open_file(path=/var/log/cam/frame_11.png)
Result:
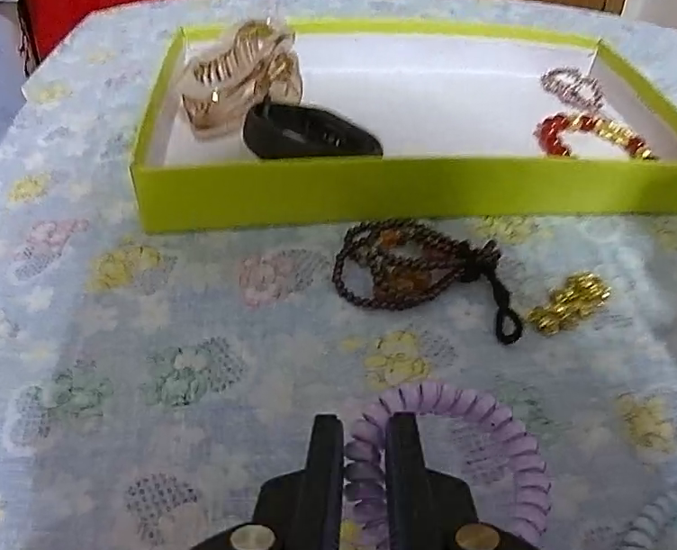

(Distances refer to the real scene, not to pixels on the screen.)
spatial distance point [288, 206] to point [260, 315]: 1.9 inches
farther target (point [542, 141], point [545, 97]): point [545, 97]
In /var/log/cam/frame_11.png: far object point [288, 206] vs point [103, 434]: point [288, 206]
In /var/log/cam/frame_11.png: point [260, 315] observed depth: 7.6 inches
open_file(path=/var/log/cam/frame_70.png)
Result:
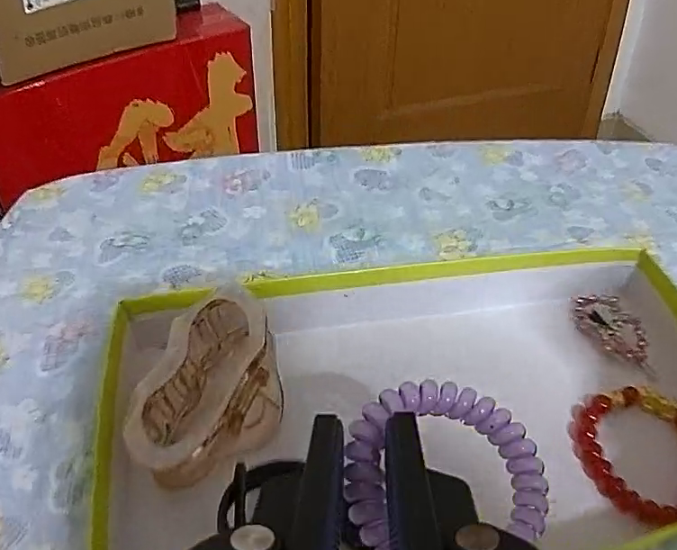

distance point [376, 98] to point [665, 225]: 29.9 inches
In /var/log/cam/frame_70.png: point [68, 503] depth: 7.9 inches
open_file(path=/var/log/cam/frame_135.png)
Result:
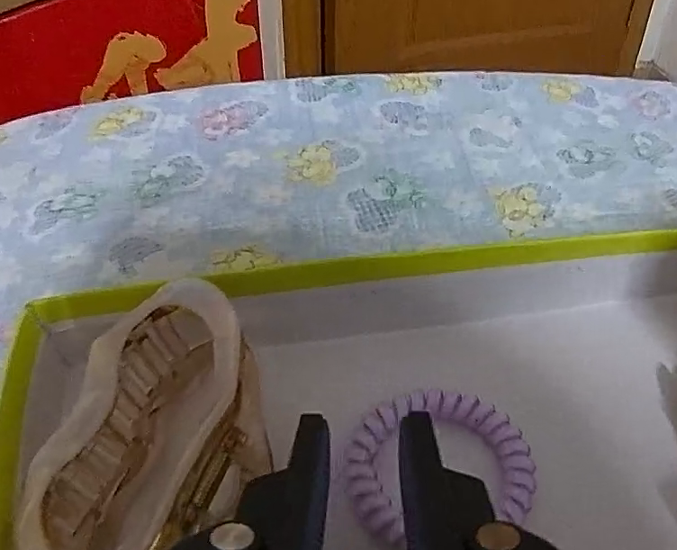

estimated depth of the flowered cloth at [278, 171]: 9.5 inches
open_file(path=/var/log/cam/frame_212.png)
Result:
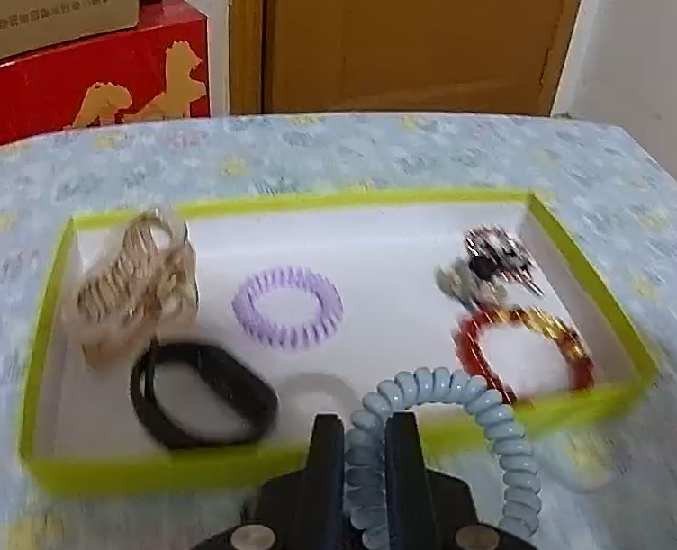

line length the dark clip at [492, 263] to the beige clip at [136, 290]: 7.3 inches
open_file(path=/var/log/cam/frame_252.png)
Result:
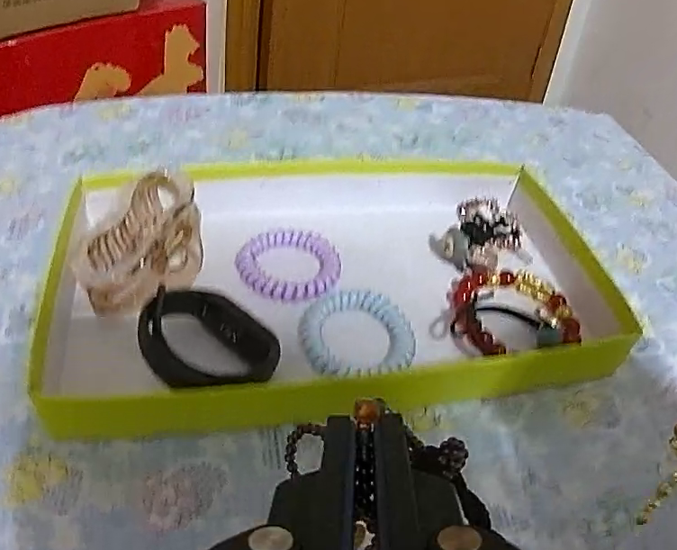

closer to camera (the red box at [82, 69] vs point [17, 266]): point [17, 266]
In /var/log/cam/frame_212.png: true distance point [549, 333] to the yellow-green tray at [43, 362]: 9.8 inches
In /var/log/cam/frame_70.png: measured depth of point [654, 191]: 14.9 inches
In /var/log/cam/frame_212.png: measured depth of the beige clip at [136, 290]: 9.5 inches
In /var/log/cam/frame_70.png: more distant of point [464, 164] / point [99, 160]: point [99, 160]
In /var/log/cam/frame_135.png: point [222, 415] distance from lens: 5.0 inches
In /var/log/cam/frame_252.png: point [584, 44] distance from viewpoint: 53.7 inches
